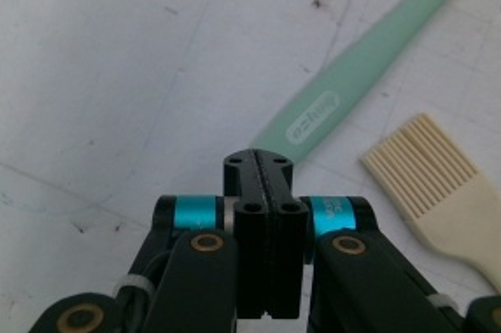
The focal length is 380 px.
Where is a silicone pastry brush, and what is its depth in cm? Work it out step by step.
Location: (442, 193)
Endpoints: (431, 246), (496, 195)
Size in the image = sqrt((496 - 431)^2 + (246 - 195)^2) = 83 px
Real size ≈ 3.1 cm
Depth = focal length * real size / size in the image = 380 * 3.1 / 83 = 14.2 cm
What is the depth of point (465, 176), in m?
0.14
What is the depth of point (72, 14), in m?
0.15
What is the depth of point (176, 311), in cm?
5.6
